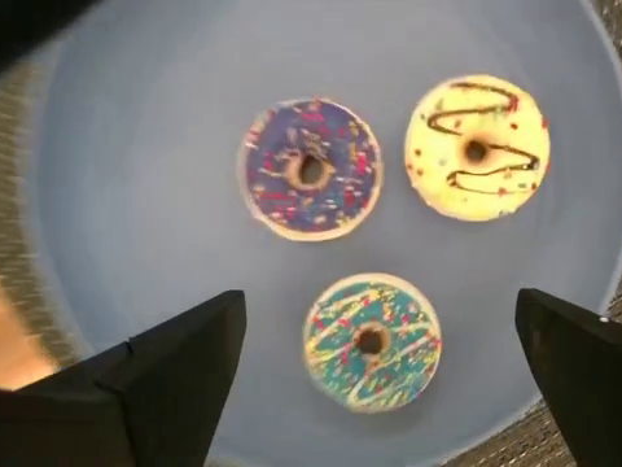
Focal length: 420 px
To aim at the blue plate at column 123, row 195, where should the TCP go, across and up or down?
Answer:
left 93 millimeters, then up 18 millimeters
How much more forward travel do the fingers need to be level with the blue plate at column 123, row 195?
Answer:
54 millimeters
